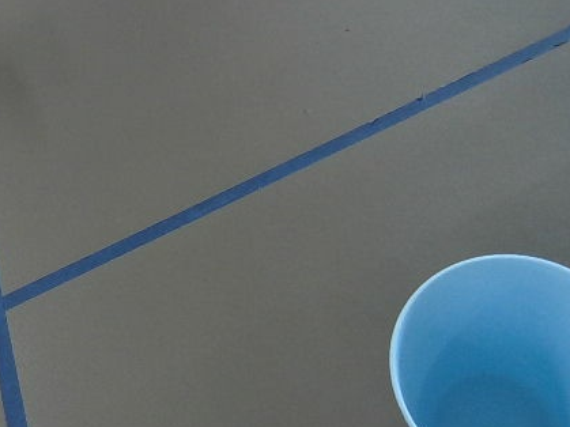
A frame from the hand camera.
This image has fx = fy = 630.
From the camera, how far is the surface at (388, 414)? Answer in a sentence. The camera is separated from the surface at (388, 414) by 10.8 inches.
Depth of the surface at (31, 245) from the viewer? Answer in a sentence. In this image, the depth of the surface at (31, 245) is roughly 14.2 inches.
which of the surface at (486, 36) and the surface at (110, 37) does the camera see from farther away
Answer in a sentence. Between the surface at (486, 36) and the surface at (110, 37), the more distant from the lens is the surface at (110, 37).
